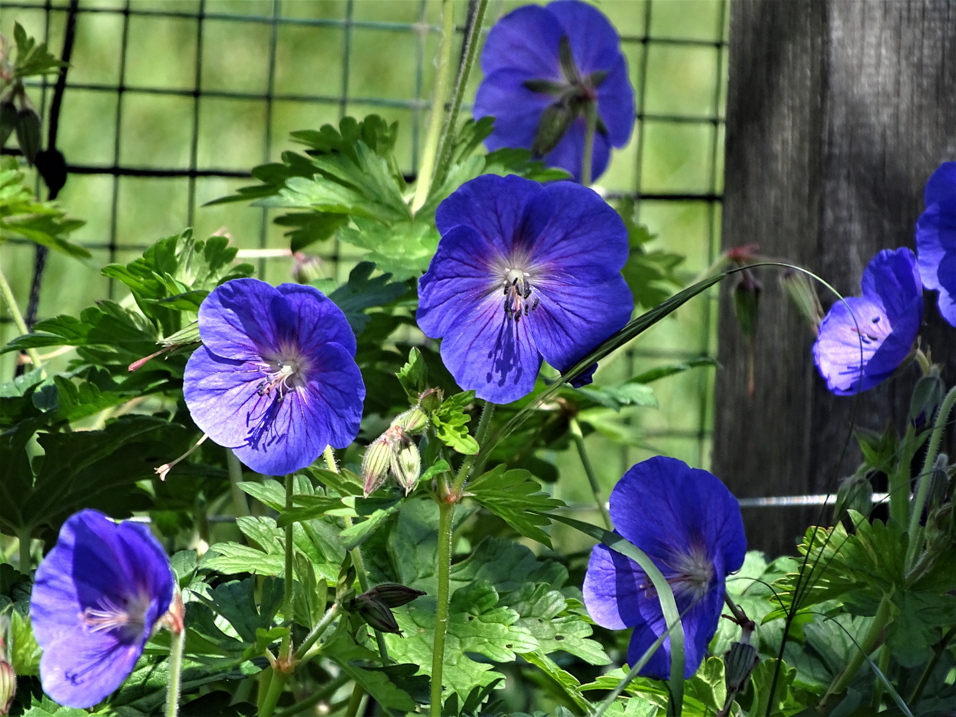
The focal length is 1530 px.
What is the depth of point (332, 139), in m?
0.426
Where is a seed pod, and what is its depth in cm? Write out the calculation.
Position in the image: (395, 593)
Edge pixels: (365, 593), (426, 593)
Size in the image = 426 - 365 = 61 px
Real size ≈ 1.3 cm
Depth = focal length · real size / size in the image = 1530 · 1.3 / 61 = 32.6 cm
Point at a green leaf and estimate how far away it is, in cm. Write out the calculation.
Position in the image: (462, 637)
Edge pixels: (389, 642), (529, 631)
Size in the image = √((529 - 389)² + (642 - 631)²) = 140 px
Real size ≈ 3.2 cm
Depth = focal length · real size / size in the image = 1530 · 3.2 / 140 = 35.0 cm
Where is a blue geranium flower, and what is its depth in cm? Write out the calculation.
Position in the image: (522, 282)
Edge pixels: (455, 380), (585, 188)
Size in the image = √((585 - 455)² + (380 - 188)²) = 232 px
Real size ≈ 5.0 cm
Depth = focal length · real size / size in the image = 1530 · 5.0 / 232 = 33.0 cm
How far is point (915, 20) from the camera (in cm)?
45.4
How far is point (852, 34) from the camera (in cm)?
46.0
